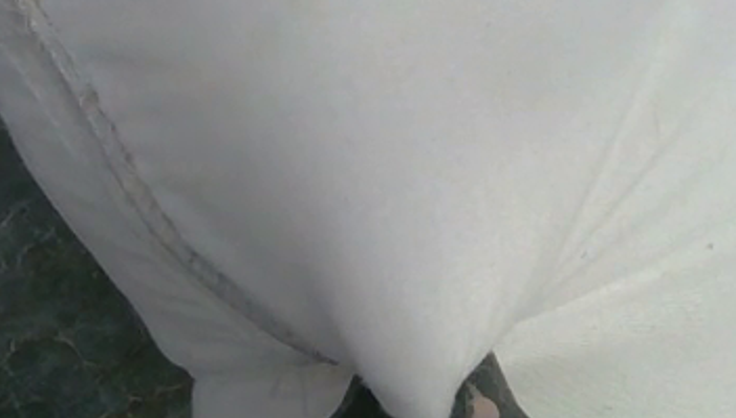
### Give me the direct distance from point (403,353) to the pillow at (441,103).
About 38 mm.

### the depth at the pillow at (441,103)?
About 134 mm.

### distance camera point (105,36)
About 134 mm.

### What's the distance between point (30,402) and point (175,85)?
About 221 mm.

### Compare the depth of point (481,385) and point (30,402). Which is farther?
Point (30,402).

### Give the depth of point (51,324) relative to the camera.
About 326 mm.

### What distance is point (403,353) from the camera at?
About 118 mm.

